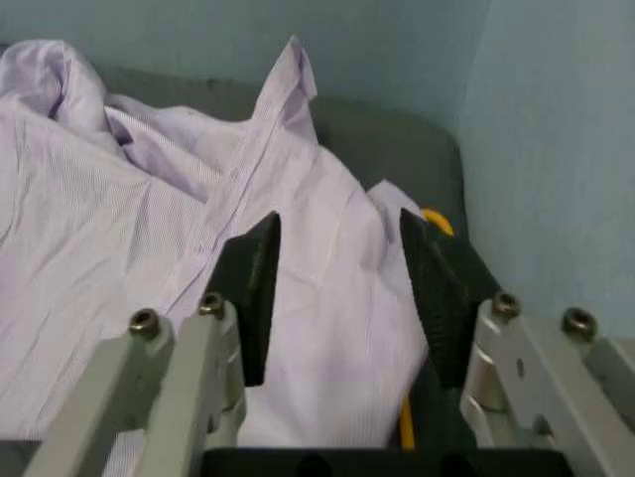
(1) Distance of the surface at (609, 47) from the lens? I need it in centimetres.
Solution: Estimated at 22 cm.
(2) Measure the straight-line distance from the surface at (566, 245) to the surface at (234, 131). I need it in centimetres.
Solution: That's roughly 33 cm.
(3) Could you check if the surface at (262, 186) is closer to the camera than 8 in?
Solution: no
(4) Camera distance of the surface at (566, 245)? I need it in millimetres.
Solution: The surface at (566, 245) sits about 226 mm away.
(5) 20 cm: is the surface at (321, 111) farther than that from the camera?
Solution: yes
